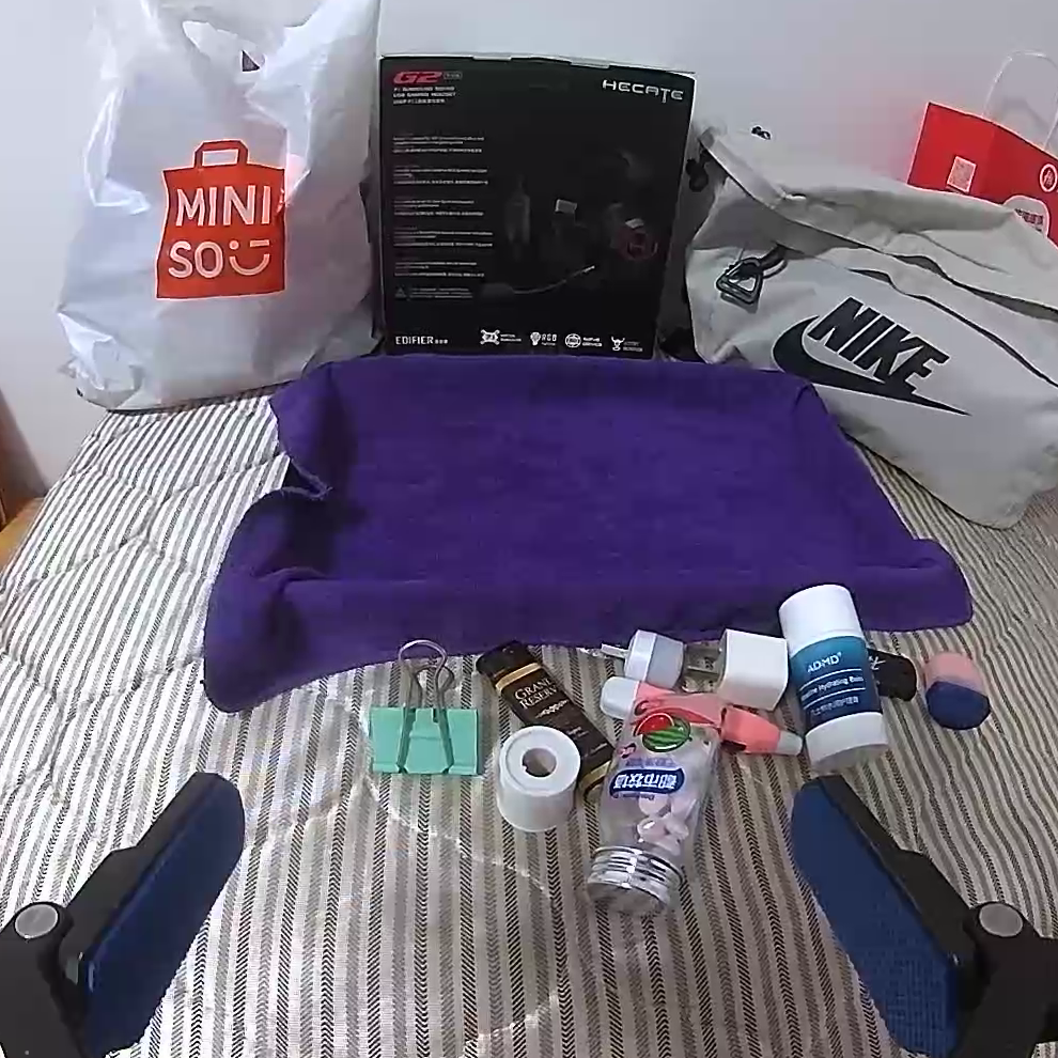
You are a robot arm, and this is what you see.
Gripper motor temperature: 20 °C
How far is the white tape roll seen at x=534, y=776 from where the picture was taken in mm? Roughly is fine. 221 millimetres.
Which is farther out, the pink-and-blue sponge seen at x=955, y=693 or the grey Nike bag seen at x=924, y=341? The grey Nike bag.
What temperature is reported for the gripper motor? The gripper motor temperature is reported as 20 °C.
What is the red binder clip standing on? The binder clip is mint green; it stands on striped fabric.
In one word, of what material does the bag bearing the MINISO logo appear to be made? Plastic
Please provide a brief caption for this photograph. Small household items before a purple cloth
